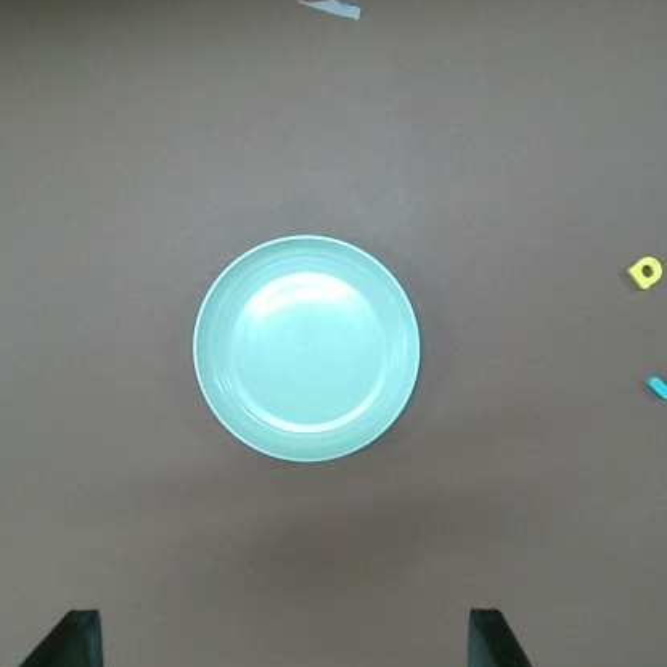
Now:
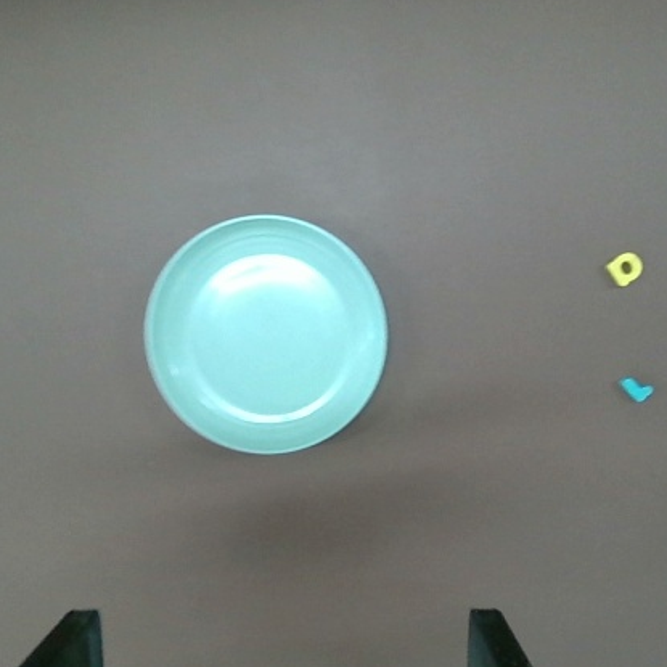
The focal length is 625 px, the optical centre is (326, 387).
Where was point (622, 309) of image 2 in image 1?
[645, 311]
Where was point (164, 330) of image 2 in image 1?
[209, 347]
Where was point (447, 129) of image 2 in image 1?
[469, 148]
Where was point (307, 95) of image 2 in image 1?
[336, 123]
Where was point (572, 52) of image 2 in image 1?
[585, 71]
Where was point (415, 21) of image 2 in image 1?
[435, 50]
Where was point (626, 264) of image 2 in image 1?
[646, 267]
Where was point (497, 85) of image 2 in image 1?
[515, 105]
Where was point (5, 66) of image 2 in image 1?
[57, 110]
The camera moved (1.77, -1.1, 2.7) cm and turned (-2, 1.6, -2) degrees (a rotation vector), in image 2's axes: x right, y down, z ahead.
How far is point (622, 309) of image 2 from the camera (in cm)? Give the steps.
In image 1: (645, 311)
Lens distortion: small
Corrected for the turn = (645, 311) rotated by (2, -1.6, 2) degrees = (627, 301)
Disparity in y = 301 - 309 = -8 px, too small to triangulate
Depth by eye ≈ 54.1 cm
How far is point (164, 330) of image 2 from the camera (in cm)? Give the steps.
In image 1: (209, 347)
Lens distortion: small
Corrected for the turn = (209, 347) rotated by (2, -1.6, 2) degrees = (192, 320)
Disparity in x = 192 - 164 = 28 px
Pixels from centre = 192 - 326 = -134 px
Depth = (focal length × move right - pixels from centre × move ahead) / disparity = (625 × 1.77 - (-134) × 2.7) / 28 = (1106.25 - (-361.8)) / 28 = 1468.05 / 28 = 52.4 cm
